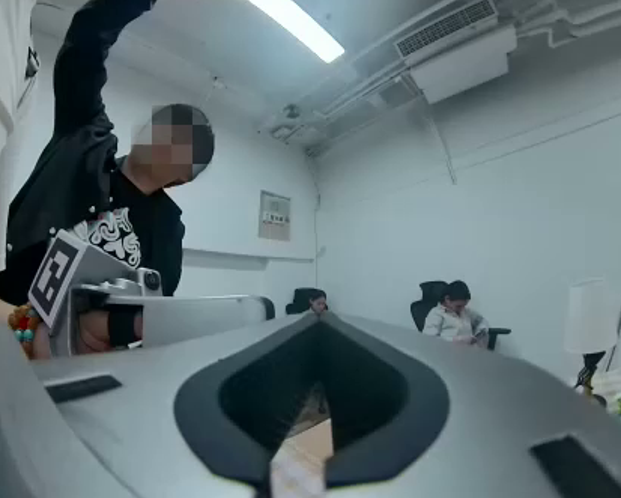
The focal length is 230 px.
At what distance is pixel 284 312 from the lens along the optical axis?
252.0 centimetres

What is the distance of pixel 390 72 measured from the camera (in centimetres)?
162.1

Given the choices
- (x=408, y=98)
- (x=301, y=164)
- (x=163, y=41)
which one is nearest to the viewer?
(x=163, y=41)

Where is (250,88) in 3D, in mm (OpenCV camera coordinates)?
(-658, -1651, 1958)

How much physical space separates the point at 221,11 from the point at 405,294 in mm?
2954

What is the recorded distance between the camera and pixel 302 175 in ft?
9.41

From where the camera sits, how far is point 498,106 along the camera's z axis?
55.47 inches

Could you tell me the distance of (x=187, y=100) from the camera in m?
1.86

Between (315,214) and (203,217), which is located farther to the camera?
(315,214)

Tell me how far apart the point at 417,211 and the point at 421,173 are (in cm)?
38.0

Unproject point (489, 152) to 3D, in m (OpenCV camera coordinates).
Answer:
(1.553, -0.757, 1.519)

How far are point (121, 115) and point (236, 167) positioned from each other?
1232mm

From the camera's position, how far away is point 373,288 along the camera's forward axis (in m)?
2.29

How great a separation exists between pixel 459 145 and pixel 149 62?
3.12 metres

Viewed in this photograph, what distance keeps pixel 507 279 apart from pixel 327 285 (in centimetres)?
182.7

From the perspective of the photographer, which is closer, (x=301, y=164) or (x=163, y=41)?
(x=163, y=41)

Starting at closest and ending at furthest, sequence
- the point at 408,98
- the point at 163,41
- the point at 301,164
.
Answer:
the point at 163,41 < the point at 408,98 < the point at 301,164

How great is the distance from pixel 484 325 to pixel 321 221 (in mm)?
2069

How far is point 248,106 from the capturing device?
217.6 centimetres

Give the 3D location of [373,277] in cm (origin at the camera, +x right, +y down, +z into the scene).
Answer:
(63.4, 30.1, 229.4)

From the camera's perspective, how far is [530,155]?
4.182 ft

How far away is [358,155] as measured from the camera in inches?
99.91
